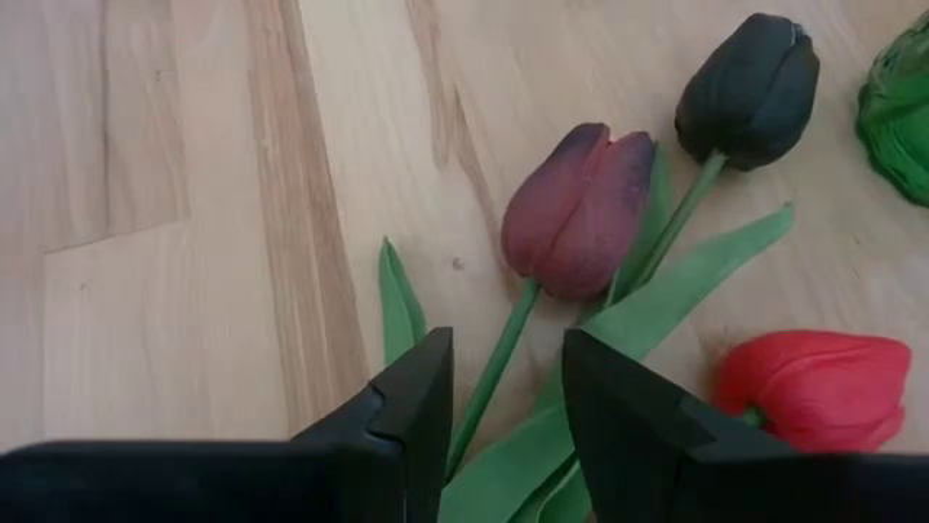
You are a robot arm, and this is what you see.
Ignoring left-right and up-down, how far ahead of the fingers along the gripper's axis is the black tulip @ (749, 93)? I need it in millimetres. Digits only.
32

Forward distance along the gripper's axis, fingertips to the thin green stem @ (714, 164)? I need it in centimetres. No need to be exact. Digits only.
3

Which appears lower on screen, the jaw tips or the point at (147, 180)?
the jaw tips

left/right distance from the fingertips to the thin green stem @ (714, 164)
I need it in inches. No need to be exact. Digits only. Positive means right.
2

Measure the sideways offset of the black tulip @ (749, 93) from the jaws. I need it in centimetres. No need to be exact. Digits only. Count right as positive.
6

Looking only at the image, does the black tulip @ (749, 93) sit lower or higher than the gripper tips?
higher

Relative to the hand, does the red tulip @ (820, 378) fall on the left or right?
right

